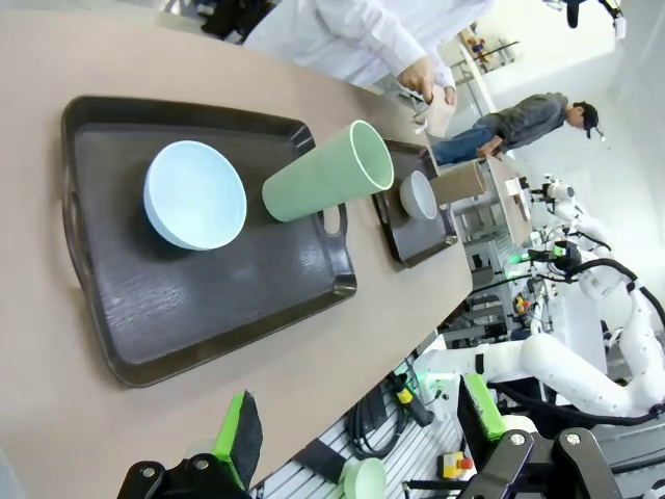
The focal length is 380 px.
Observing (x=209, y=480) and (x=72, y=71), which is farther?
(x=72, y=71)

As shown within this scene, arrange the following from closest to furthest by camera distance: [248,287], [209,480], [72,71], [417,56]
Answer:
[209,480] → [72,71] → [248,287] → [417,56]

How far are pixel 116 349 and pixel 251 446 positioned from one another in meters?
0.27

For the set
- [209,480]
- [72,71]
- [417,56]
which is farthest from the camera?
[417,56]

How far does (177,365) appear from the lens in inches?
14.09

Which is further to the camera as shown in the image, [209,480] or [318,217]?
[318,217]

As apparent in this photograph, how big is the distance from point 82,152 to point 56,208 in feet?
0.23

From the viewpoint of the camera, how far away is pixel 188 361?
0.37m

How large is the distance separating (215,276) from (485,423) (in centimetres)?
39.9

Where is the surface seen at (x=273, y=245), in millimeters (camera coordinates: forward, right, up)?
(555, -78, 17)

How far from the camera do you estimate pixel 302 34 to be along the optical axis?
0.73m

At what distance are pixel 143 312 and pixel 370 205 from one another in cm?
54.1

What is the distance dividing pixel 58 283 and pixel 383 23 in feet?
2.35

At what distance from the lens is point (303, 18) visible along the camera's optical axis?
0.70 meters

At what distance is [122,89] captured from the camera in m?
0.38

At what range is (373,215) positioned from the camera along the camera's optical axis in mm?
784

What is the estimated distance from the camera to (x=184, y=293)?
0.40m

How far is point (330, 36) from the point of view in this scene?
72.4 cm

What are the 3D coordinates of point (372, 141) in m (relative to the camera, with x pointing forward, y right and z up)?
(0.462, 0.059, 0.147)

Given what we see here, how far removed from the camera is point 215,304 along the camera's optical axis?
1.428ft

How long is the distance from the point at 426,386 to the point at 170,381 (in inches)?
32.64

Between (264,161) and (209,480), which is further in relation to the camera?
(264,161)

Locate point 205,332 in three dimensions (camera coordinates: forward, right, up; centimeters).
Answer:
(40.7, -13.7, -8.4)
